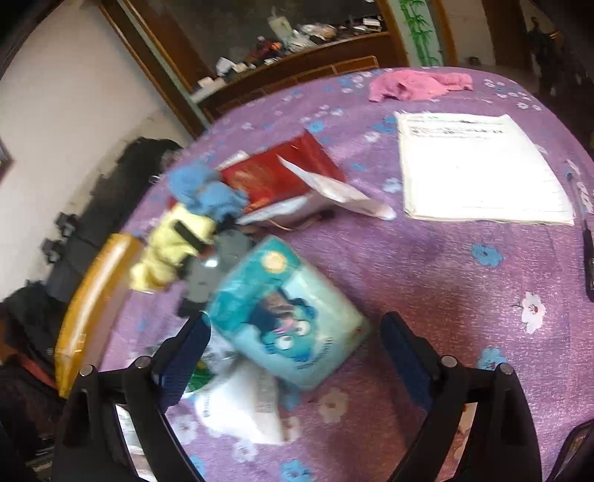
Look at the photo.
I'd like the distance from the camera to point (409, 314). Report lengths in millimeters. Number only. 121
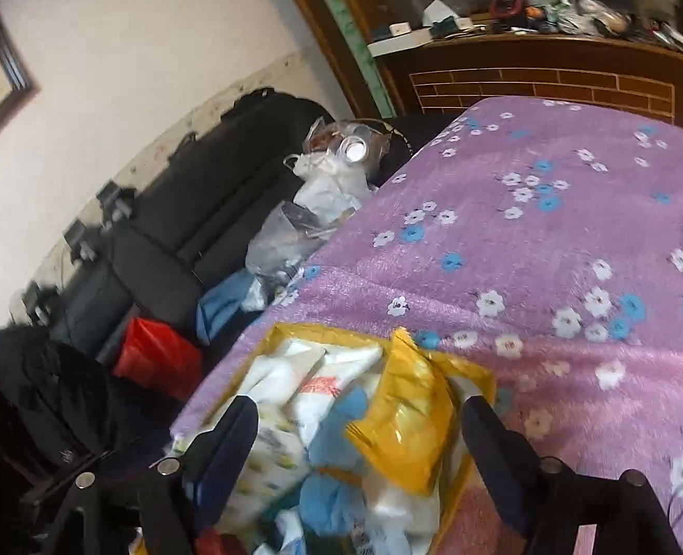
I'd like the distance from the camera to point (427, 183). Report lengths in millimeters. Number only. 369
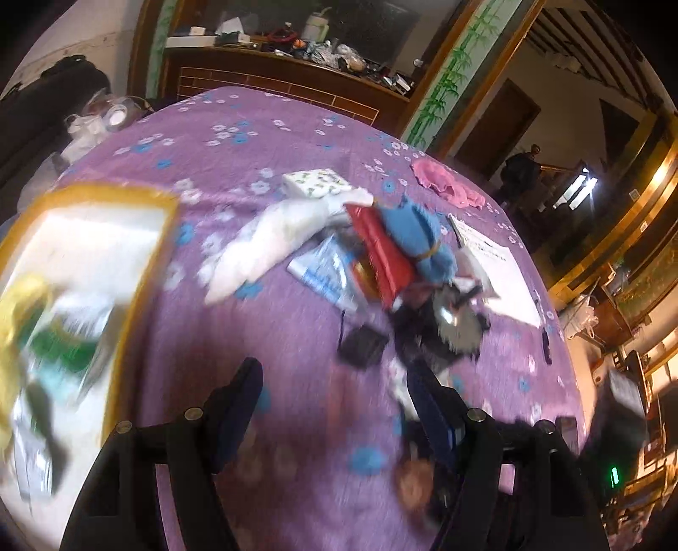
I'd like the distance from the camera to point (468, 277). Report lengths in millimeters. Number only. 248
